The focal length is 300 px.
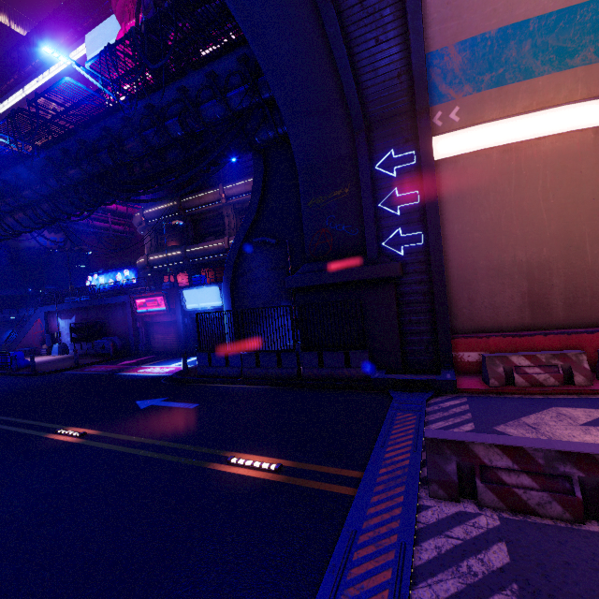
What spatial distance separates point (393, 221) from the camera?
1089 centimetres

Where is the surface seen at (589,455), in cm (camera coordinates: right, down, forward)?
(375, 202, 388)

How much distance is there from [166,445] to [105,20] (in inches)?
2395

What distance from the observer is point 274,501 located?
4.82 meters

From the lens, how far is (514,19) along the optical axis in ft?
27.6

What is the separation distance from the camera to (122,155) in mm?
15562

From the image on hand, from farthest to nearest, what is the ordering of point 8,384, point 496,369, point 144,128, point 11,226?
point 11,226, point 8,384, point 144,128, point 496,369

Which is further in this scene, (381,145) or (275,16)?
(381,145)

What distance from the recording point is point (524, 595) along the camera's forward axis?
3029mm

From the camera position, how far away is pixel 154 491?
212 inches

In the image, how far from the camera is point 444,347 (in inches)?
400

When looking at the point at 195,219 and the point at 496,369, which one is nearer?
the point at 496,369

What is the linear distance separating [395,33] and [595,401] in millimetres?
11278

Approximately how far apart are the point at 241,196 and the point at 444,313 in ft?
68.1

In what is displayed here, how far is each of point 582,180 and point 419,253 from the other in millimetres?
5350

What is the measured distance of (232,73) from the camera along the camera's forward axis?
11812mm

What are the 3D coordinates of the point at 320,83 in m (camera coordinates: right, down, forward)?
(0.73, -7.49, 10.40)

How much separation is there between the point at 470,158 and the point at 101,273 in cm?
5012

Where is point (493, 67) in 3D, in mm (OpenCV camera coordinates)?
(6028, -7191, 9297)

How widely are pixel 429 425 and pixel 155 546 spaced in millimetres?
5754

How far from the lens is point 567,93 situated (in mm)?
9234

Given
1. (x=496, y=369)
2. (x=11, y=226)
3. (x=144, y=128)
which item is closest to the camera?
(x=496, y=369)

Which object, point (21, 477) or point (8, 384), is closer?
point (21, 477)
